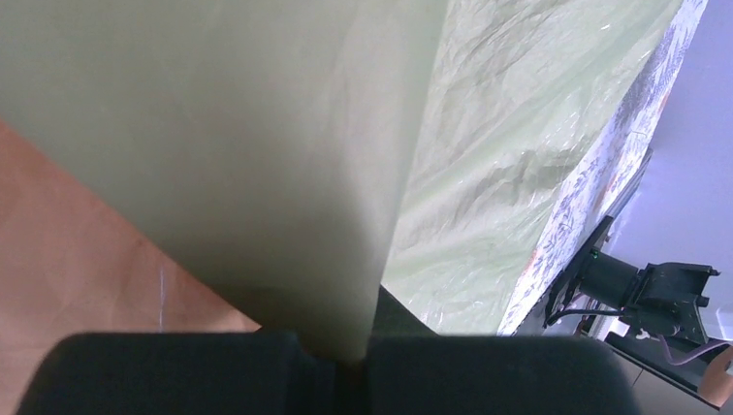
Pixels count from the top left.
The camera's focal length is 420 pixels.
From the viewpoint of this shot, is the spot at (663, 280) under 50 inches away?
Yep
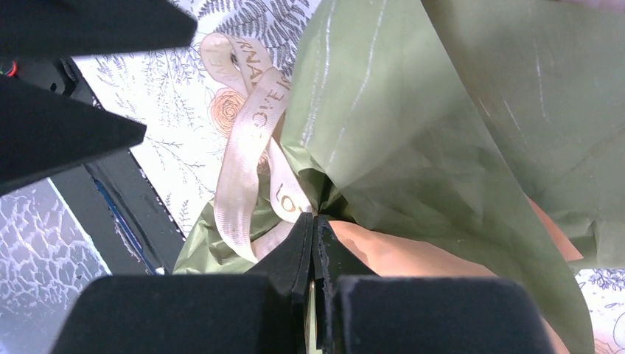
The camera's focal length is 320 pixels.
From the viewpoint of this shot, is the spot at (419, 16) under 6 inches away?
Yep
